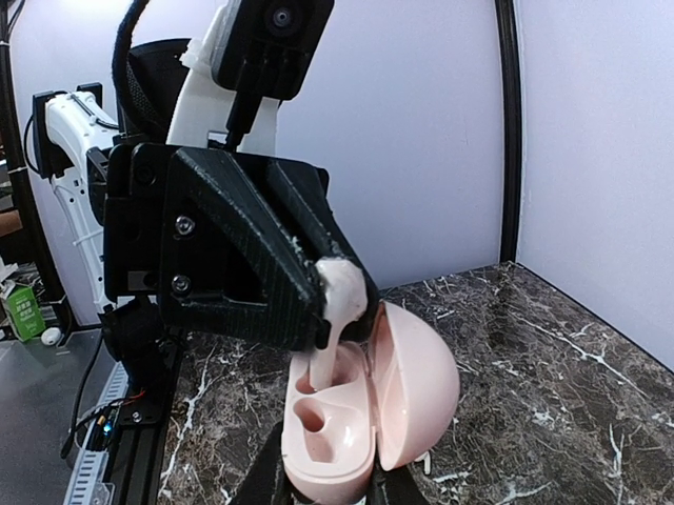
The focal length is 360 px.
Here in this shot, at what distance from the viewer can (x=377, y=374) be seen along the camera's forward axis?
0.276 feet

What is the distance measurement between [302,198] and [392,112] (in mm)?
595

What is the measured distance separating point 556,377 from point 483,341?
0.131 meters

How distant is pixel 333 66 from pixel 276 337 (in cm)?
61.3

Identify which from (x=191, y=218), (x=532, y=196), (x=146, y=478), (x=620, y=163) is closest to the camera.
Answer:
(x=146, y=478)

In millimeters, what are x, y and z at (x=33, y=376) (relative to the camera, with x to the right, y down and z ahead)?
(-548, 229, 491)

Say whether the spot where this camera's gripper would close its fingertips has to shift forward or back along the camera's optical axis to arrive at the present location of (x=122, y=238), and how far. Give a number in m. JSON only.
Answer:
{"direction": "forward", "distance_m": 0.031}

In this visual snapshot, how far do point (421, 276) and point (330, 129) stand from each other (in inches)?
14.63

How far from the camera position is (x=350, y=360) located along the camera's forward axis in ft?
0.301

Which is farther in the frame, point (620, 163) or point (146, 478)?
point (620, 163)

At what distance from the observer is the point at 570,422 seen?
1.102 ft

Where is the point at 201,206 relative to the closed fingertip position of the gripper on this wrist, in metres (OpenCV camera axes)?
(-0.038, -0.066, 0.011)

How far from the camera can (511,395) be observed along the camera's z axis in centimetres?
40.2

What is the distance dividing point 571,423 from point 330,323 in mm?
433

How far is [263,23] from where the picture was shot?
0.355ft

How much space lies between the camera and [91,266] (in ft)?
1.305

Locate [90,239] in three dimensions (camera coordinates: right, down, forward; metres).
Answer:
(-0.302, -0.018, 0.393)

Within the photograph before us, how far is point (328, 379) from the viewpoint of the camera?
0.288 ft

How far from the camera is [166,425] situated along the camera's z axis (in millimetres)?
414

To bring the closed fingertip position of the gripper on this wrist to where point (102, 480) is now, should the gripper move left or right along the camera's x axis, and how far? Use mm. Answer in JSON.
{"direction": "left", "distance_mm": 49}

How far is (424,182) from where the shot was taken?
2.305 feet

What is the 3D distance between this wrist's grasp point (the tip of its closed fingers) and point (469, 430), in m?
0.354

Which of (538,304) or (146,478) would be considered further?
(538,304)

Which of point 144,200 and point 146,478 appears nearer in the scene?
point 146,478

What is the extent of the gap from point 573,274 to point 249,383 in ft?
2.035

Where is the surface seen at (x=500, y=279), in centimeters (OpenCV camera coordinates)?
(35.6, 5.3, 68.2)

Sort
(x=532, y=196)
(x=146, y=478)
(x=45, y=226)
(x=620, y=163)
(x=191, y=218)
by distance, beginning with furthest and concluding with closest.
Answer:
(x=532, y=196) > (x=45, y=226) > (x=620, y=163) > (x=191, y=218) > (x=146, y=478)
